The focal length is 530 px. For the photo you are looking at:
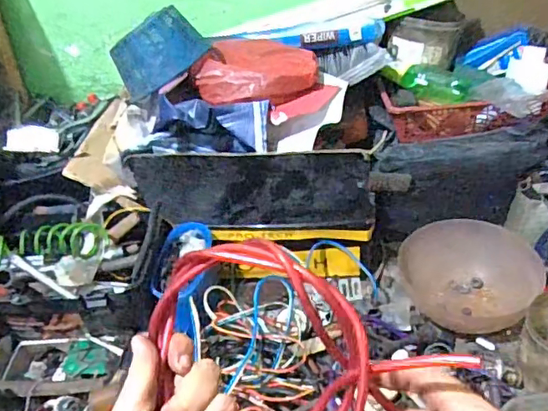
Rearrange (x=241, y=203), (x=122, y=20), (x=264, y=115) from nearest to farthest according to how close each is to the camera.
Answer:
(x=264, y=115)
(x=241, y=203)
(x=122, y=20)

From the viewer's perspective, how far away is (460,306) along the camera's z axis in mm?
1031

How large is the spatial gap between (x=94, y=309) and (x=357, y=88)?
0.650 m

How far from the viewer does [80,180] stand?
0.992 m

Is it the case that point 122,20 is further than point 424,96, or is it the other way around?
point 122,20

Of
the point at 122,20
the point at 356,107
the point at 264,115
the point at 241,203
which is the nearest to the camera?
the point at 264,115

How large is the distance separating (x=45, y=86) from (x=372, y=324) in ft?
2.883

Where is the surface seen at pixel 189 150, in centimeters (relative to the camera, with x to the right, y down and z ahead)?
(-14.9, -9.6, 93.8)

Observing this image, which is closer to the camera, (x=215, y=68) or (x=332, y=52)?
(x=215, y=68)

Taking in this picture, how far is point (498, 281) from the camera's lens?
1004mm

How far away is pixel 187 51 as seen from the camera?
969 mm

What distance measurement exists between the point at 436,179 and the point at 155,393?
2.763ft

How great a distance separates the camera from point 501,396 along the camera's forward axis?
2.687ft

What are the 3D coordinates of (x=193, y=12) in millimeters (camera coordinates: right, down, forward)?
(-176, -423, 1168)

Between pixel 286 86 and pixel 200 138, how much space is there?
0.568 ft

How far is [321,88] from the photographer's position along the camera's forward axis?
96.0cm

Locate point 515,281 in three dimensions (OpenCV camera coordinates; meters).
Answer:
(0.445, 0.140, 0.988)

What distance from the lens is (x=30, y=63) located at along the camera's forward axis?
3.819 feet

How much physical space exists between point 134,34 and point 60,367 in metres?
0.599

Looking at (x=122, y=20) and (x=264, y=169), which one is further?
(x=122, y=20)

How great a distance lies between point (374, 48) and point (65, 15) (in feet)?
2.212

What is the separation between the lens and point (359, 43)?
39.62 inches

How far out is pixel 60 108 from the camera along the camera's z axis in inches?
47.86
